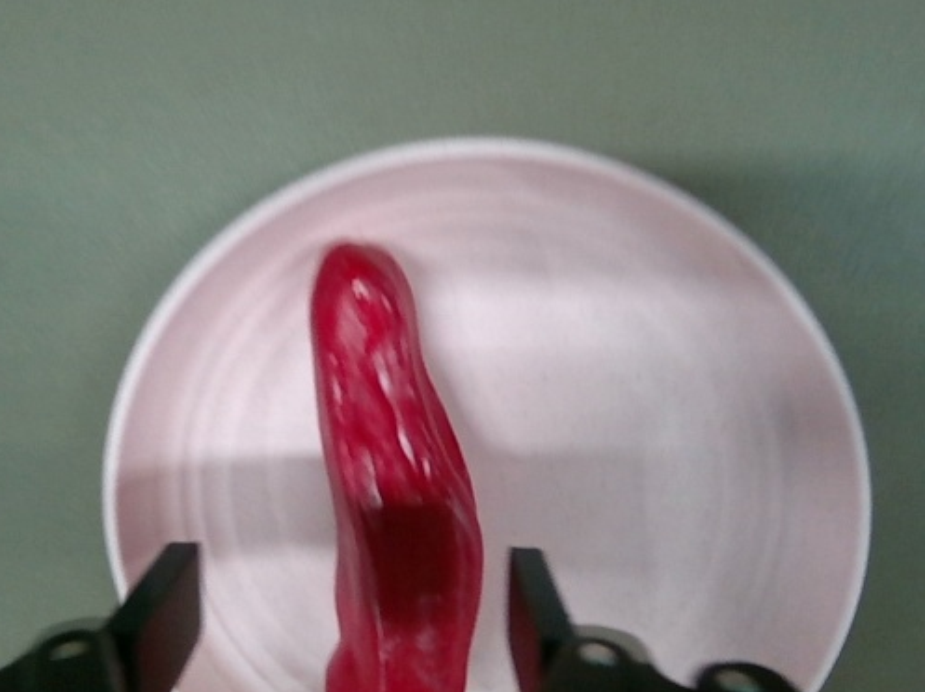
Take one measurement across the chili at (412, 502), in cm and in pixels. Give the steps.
True span ≈ 3.5 cm
Edge pixels: (333, 505), (473, 500)
Span in pixels = √((473 - 333)² + (505 - 500)²) = 140 px
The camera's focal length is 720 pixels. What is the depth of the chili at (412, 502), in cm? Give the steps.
Depth = focal length · true span / span in pixels = 720 · 3.5 / 140 = 18.0 cm
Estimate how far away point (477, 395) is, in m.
0.203
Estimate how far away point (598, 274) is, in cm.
19.3
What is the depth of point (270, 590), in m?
0.213
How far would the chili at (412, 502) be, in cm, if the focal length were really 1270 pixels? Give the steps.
Depth = focal length · true span / span in pixels = 1270 · 3.5 / 140 = 31.8 cm
